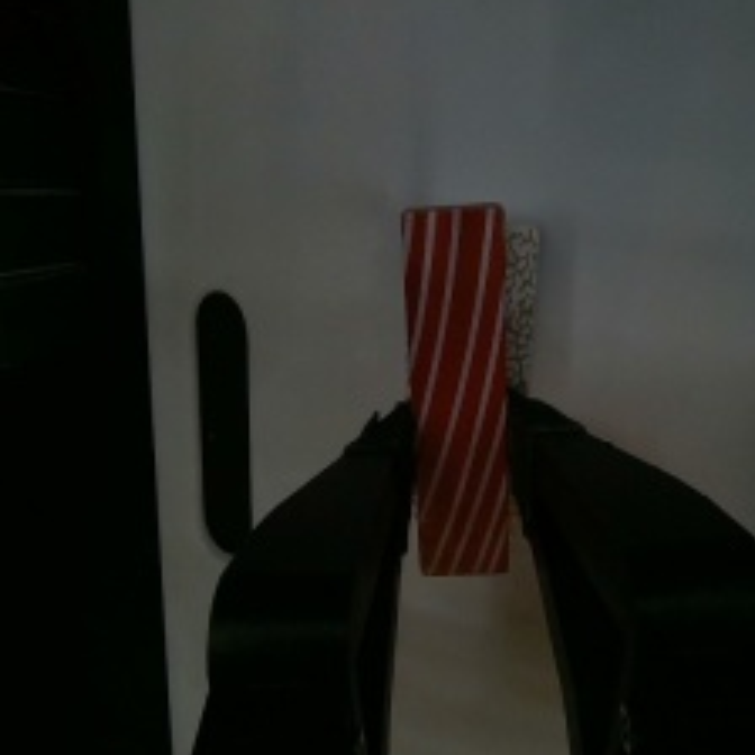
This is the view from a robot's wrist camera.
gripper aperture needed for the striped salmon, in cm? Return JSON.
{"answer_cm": 2.4}
